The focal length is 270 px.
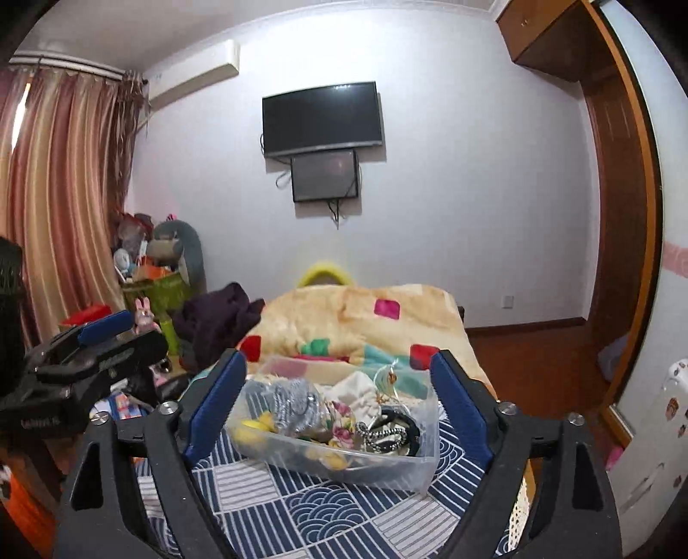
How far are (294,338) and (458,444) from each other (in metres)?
0.585

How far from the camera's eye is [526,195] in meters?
1.349

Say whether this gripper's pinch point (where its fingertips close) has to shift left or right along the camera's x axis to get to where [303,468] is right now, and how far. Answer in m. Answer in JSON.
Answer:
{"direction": "left", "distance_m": 0.039}

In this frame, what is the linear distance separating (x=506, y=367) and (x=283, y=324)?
1.315 m

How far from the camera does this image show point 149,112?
147.2cm

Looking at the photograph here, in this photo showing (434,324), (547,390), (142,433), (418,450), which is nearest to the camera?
(142,433)

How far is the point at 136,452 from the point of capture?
0.194ft

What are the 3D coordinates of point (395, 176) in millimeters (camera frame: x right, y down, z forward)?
(351, -648, 1457)

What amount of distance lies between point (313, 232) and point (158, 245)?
1.137 metres

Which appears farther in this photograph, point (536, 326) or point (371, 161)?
point (536, 326)

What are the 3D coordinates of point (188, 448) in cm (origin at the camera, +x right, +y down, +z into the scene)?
(-4.6, 5.1, 6.2)

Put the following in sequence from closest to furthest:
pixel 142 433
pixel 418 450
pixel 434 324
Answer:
pixel 142 433 → pixel 418 450 → pixel 434 324

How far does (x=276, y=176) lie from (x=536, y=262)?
1.851 meters

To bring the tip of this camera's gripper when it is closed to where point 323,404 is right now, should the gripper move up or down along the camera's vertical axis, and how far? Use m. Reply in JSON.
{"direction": "down", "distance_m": 0.102}

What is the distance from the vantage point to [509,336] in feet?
5.290

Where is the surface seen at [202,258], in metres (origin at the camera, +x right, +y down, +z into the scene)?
(-0.939, -0.197, 1.690)

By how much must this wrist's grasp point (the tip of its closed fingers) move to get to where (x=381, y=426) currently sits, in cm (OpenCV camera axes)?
(5.5, 13.6, 16.4)

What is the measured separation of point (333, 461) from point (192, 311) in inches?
36.36

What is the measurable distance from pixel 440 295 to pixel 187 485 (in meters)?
0.951

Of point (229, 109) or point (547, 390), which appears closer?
point (547, 390)

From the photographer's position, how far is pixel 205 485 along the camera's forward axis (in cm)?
22.8

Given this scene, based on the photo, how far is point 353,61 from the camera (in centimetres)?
125.7

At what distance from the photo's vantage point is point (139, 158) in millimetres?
1602

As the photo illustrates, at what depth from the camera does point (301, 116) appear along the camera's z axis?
1.356m

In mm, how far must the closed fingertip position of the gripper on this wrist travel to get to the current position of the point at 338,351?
565

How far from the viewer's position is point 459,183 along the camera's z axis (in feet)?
4.620

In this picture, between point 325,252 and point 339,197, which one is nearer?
point 339,197
